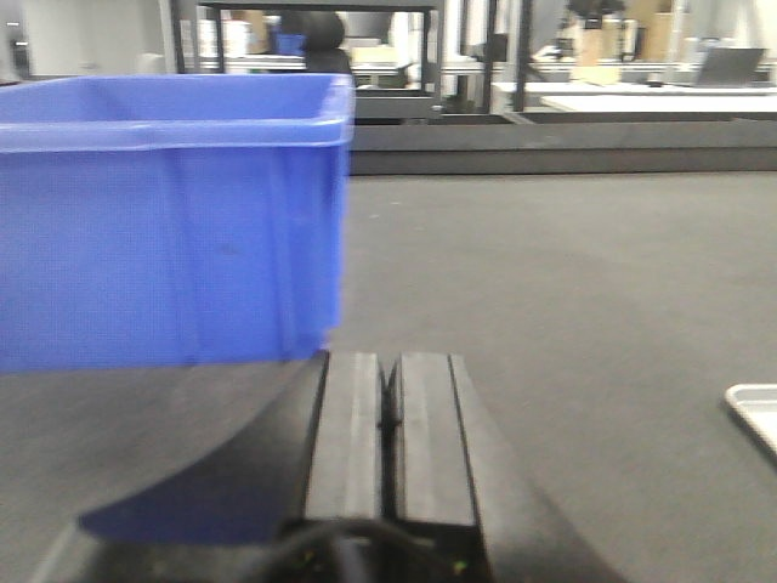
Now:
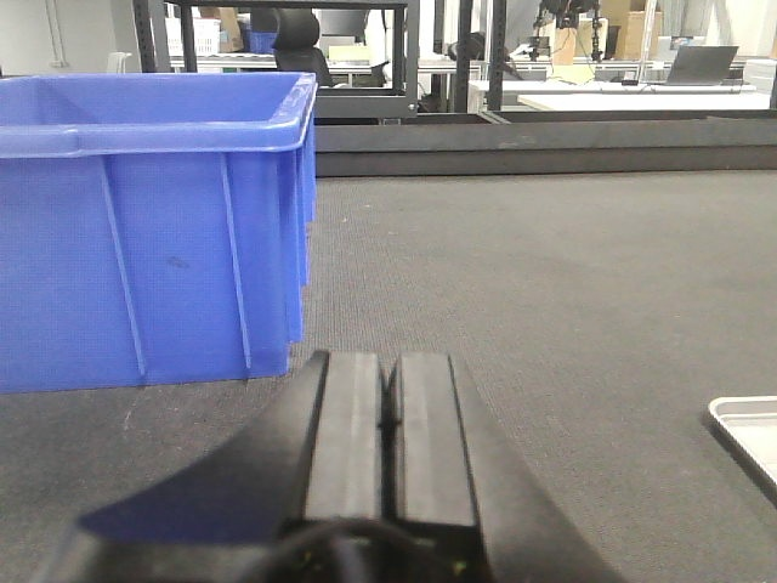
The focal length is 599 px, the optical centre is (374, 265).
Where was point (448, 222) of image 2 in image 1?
[474, 219]
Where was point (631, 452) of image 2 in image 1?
[651, 432]
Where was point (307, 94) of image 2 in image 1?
[344, 94]
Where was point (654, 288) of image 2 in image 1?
[677, 284]
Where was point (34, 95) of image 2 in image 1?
[87, 94]
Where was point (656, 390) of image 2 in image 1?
[676, 378]
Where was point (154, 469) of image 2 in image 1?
[208, 437]
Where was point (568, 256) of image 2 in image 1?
[593, 253]
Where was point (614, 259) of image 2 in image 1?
[638, 256]
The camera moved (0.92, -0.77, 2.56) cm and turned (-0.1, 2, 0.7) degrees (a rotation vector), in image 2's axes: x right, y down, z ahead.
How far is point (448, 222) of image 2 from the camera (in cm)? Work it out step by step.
In image 1: (474, 219)
Lens distortion: small
With the camera's turn undone = (474, 219) rotated by (0.1, -2, -0.7) degrees = (452, 217)
Parallax in y = 217 - 222 = -5 px, too small to triangulate
Depth by eye: about 72.4 cm
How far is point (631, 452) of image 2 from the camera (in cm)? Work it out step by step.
In image 1: (651, 432)
Lens distortion: small
With the camera's turn undone = (651, 432) rotated by (0.1, -2, -0.7) degrees = (628, 425)
Parallax in y = 425 - 452 = -27 px
Pixels from centre = 425 - 265 = 160 px
Depth = (focal length * move down - pixels from centre * move ahead) / parallax = (599 * (-0.77) - 160 * 2.56) / (-27) = (-461.23 - 409.6) / (-27) = -870.83 / (-27) = 32.3 cm
